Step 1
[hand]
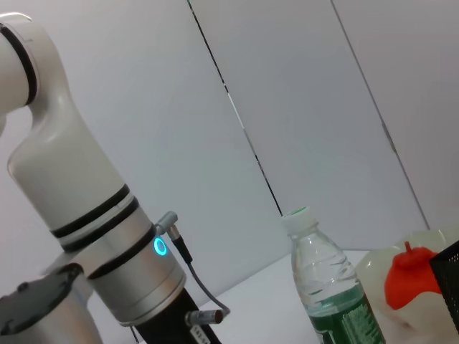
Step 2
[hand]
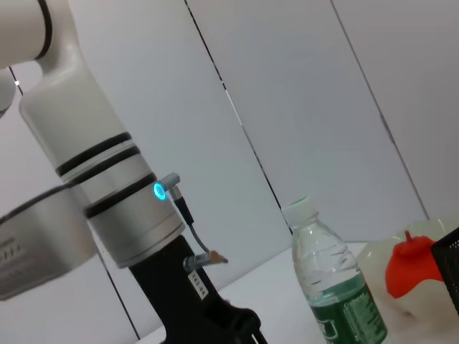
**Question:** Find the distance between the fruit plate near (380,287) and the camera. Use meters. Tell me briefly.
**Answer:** 0.526 meters from the camera.

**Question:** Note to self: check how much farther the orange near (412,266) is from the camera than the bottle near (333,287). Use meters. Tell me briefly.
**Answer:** 0.083 meters farther.

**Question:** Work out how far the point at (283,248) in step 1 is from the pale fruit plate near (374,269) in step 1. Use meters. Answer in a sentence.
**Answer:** They're about 0.439 meters apart.

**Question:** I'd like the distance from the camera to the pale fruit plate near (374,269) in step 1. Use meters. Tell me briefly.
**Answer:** 0.575 meters from the camera.

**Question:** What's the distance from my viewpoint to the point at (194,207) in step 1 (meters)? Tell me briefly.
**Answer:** Roughly 0.945 meters.

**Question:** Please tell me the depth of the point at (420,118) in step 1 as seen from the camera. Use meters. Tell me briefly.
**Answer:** About 0.591 meters from the camera.

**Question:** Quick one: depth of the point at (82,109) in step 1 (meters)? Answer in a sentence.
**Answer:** It's roughly 0.887 meters from the lens.

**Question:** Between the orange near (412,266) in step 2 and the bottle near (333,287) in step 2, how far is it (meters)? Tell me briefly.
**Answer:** approx 0.134 meters

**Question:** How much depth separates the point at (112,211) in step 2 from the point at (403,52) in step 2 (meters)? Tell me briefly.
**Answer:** Roughly 0.230 meters.

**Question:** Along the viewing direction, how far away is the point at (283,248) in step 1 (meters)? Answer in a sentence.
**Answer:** It's about 1.005 meters away.

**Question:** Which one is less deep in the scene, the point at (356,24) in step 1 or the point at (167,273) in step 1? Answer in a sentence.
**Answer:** The point at (167,273) in step 1 is nearer.

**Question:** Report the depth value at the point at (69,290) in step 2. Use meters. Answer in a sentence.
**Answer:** Its depth is about 0.835 meters.

